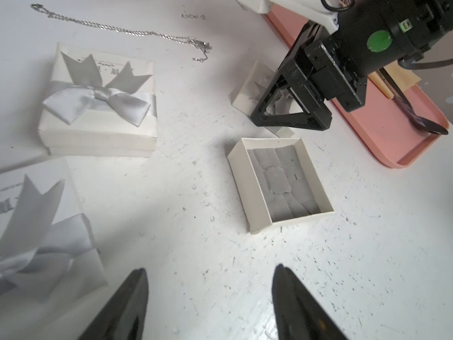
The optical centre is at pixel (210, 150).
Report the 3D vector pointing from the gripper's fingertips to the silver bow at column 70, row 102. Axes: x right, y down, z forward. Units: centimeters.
(-9.1, -7.8, 5.3)
